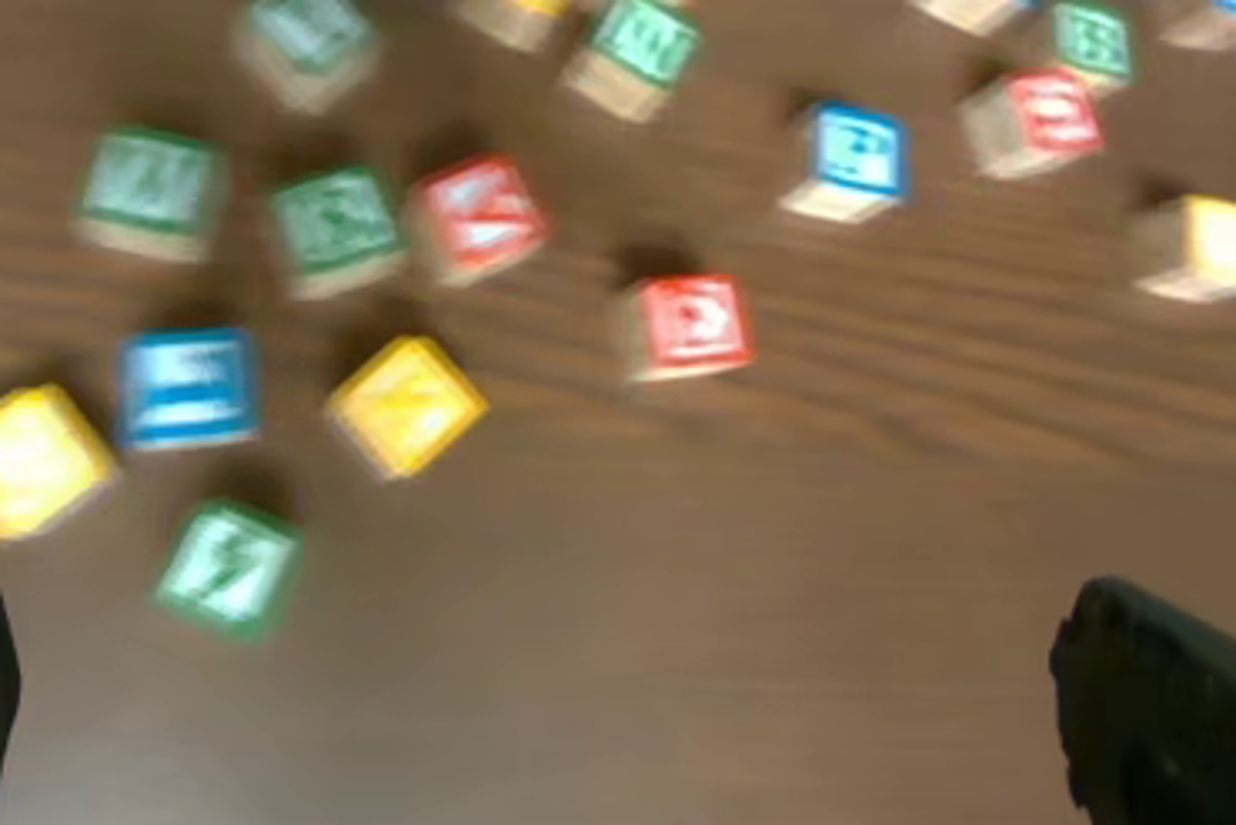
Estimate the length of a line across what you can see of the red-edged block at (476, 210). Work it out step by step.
Real size ≈ 3.3 cm
Opposite edges: (460, 169), (499, 268)
Size in pixels = √((499 − 460)² + (268 − 169)²) = 106 px
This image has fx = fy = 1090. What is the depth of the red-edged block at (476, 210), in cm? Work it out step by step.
Depth = focal length × real size / size in pixels = 1090 × 3.3 / 106 = 33.9 cm
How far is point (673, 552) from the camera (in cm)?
35.6
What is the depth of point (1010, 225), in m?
0.422
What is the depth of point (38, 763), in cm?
29.8
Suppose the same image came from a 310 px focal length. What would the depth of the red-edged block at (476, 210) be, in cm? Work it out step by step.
Depth = focal length × real size / size in pixels = 310 × 3.3 / 106 = 9.7 cm
